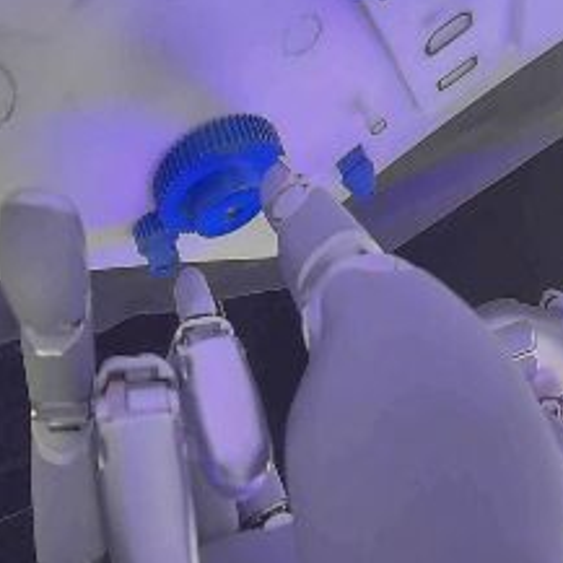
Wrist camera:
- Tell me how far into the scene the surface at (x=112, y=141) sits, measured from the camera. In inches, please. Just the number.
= 4.6
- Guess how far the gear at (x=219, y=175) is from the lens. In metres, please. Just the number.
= 0.142
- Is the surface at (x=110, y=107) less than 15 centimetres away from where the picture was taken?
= Yes.
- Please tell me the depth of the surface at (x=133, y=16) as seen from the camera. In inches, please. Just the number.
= 3.2
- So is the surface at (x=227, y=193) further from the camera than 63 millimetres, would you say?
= Yes.
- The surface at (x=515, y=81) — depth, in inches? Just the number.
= 8.5
